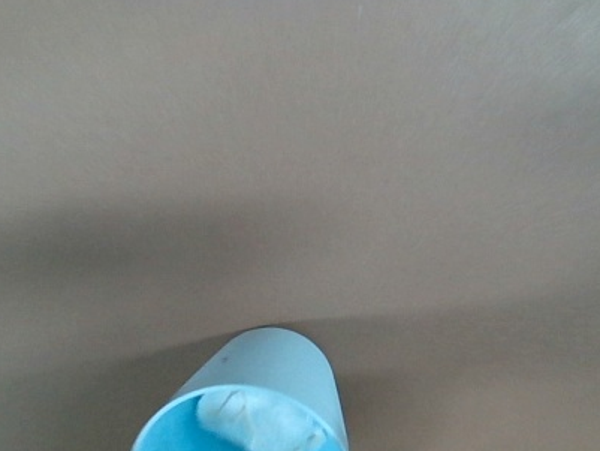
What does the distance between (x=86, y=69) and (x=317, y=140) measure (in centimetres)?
10.1

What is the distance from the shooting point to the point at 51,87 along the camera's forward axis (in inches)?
9.95

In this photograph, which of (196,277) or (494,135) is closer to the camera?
(494,135)

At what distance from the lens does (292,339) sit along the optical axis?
25.2cm

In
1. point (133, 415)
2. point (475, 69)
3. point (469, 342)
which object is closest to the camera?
point (475, 69)

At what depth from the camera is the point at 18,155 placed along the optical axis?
260mm

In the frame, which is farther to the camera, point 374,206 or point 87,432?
point 87,432

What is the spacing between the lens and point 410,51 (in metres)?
0.235

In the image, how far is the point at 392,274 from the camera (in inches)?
9.94

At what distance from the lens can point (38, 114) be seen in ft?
0.838

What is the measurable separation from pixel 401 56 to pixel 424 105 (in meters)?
0.021

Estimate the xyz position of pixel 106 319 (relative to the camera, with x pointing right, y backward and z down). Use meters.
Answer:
(-0.090, -0.270, 0.044)

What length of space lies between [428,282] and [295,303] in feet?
0.196

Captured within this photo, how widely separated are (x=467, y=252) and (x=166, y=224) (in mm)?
132

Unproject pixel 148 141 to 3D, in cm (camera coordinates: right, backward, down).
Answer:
(-6.4, -25.3, -3.5)

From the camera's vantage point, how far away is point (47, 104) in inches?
10.01

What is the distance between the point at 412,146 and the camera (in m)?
0.242

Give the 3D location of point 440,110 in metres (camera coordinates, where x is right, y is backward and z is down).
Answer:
(0.057, -0.238, -0.047)

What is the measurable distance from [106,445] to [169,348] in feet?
0.211

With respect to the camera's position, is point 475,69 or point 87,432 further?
point 87,432

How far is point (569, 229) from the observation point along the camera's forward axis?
241 millimetres

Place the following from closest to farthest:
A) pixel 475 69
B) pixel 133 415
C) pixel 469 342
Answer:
1. pixel 475 69
2. pixel 469 342
3. pixel 133 415

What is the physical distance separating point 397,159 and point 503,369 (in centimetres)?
10.7
